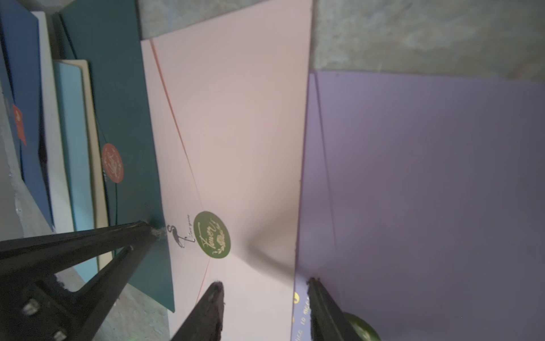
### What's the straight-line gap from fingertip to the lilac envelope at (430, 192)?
~8.0 cm

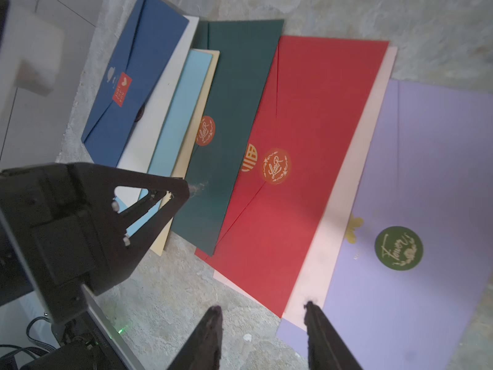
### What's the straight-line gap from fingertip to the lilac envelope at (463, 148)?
~16.7 cm

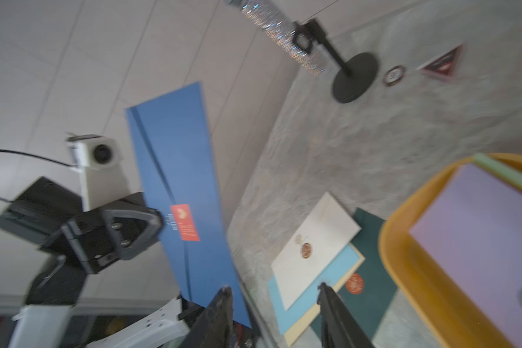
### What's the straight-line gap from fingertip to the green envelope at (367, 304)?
~28.5 cm

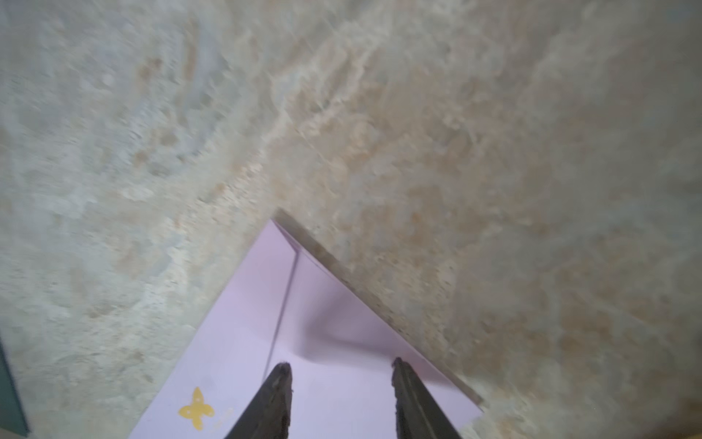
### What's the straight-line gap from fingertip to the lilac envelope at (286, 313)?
~3.5 cm

